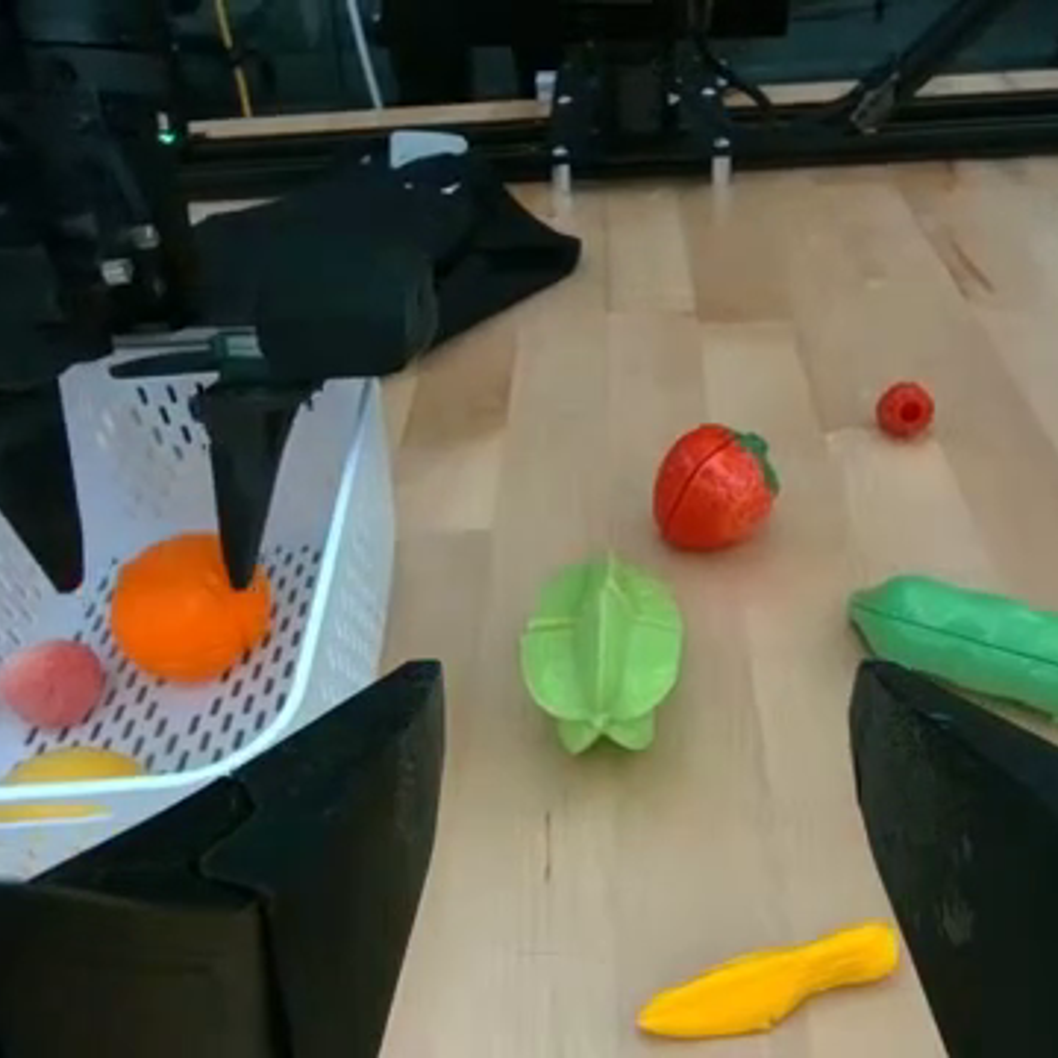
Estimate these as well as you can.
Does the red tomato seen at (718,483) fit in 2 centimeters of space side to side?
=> No.
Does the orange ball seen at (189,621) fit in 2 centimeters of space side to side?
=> No.
